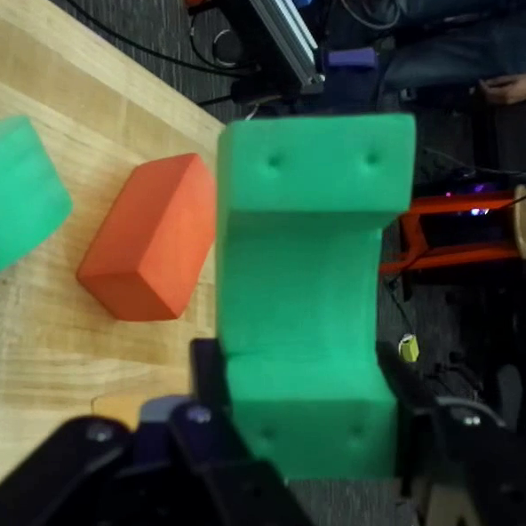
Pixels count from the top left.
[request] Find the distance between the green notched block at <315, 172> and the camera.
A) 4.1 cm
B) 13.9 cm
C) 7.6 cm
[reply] B
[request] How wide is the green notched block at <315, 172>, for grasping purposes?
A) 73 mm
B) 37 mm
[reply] B
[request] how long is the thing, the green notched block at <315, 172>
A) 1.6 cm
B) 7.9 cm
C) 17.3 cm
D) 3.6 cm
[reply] B
